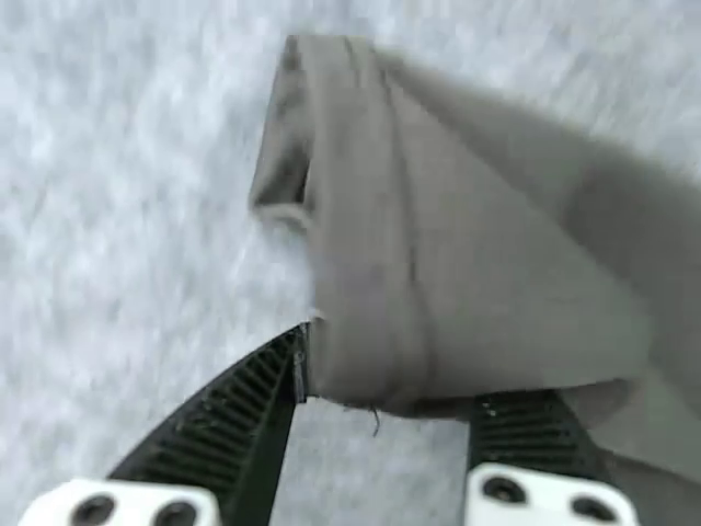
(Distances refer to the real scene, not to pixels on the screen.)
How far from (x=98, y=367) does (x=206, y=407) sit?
6.8cm

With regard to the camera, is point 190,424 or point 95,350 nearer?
point 190,424

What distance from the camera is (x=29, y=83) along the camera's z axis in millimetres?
131

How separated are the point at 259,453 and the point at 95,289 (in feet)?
0.263

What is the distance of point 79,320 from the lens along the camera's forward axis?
0.144 m

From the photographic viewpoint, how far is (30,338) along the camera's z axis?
0.473 ft

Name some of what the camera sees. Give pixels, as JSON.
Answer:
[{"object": "shirt", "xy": [460, 275]}]

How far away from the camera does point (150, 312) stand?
0.145 meters

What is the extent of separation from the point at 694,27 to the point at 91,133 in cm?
16.8

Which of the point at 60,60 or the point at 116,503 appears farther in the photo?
the point at 60,60

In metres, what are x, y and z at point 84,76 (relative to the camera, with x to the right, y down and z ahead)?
(-0.067, -0.047, 0.132)

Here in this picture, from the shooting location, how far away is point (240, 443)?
0.090 m

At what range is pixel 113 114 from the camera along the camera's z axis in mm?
134

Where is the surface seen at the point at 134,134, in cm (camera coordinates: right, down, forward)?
(-5.5, -3.3, 13.5)

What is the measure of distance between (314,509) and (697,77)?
0.169m

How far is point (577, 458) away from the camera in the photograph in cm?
8.4

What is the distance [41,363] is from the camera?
146 mm

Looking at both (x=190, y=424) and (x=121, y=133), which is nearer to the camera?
(x=190, y=424)
